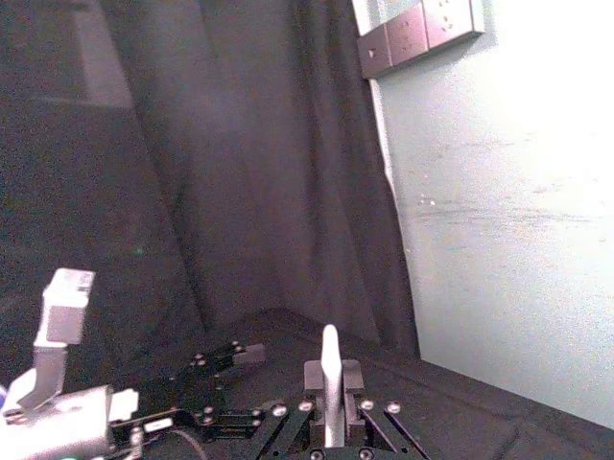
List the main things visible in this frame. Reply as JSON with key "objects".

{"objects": ["black curtain", "pale wall", "wall socket panel", "black gripper jaws", "white pointed object", "second robot arm or gripper", "dark cloth-covered surface"]}

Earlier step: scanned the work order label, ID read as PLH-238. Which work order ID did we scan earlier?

PLH-238

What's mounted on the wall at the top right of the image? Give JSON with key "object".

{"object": "electrical socket panel"}

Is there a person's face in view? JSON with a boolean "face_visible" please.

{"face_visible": false}

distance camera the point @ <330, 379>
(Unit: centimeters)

14.7 centimeters.

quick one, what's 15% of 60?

9

